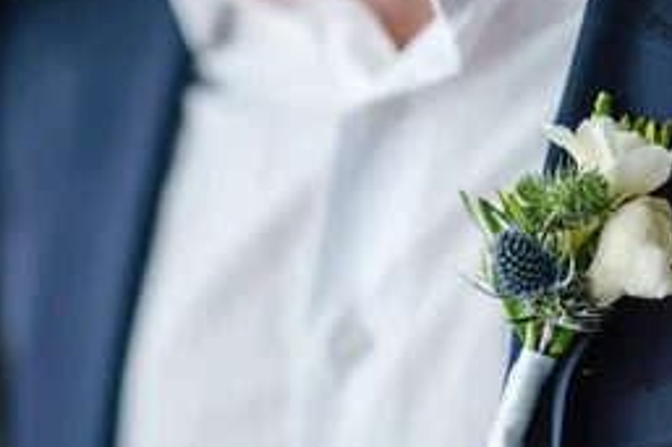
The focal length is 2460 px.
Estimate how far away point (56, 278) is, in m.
0.808
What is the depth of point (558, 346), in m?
0.671
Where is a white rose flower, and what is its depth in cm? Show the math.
Pixel: (615, 155)
Opposite edges: (545, 126), (668, 179)
Size in pixels = √((668 − 545)² + (179 − 126)²) = 134 px
Actual size ≈ 3.6 cm
Distance = focal length × actual size / size in pixels = 2460 × 3.6 / 134 = 66.1 cm
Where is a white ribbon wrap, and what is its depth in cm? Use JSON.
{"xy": [513, 419], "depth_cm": 68.0}
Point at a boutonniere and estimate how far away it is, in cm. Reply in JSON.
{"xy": [573, 257], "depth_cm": 66.1}
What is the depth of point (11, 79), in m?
0.847
